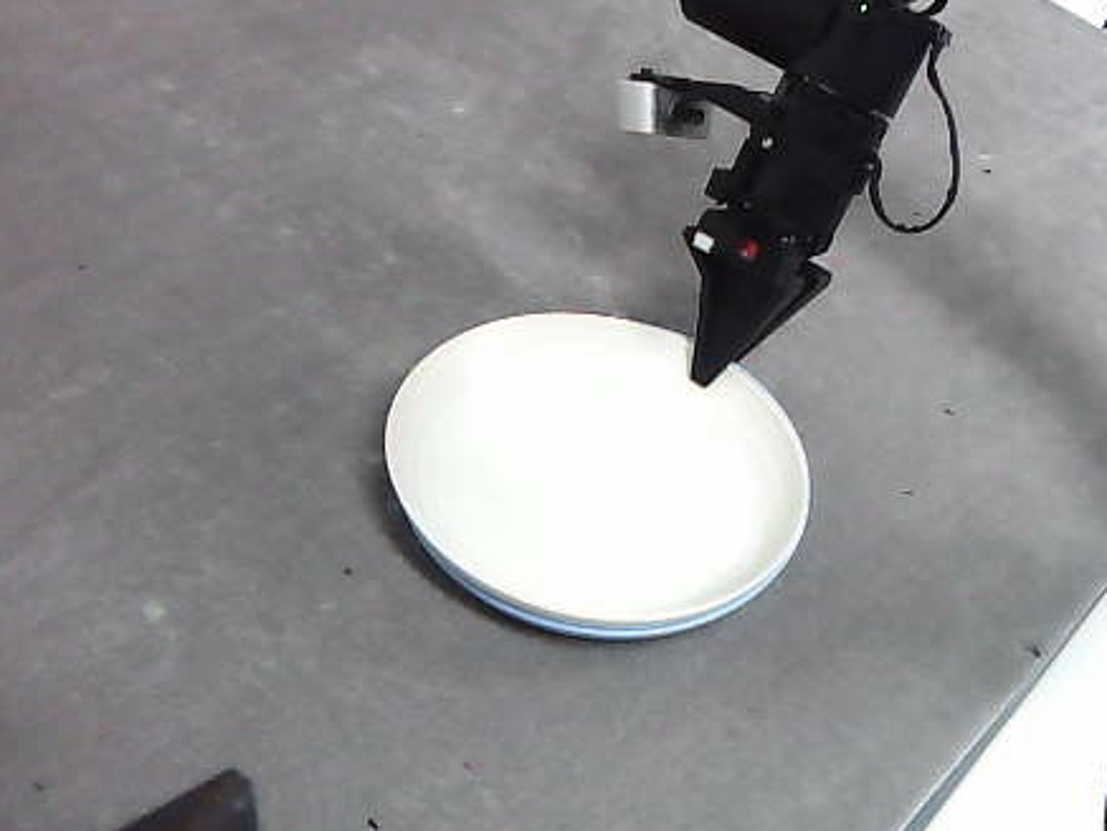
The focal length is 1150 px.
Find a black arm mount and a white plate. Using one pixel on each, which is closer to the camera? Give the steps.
Black arm mount: at (822, 11), depth ≈ 49.6 cm
White plate: at (606, 495), depth ≈ 56.5 cm
Comparison: 49.6 < 56.5
Answer: black arm mount
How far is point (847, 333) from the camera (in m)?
0.694
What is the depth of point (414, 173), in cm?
71.0
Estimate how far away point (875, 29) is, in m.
0.494
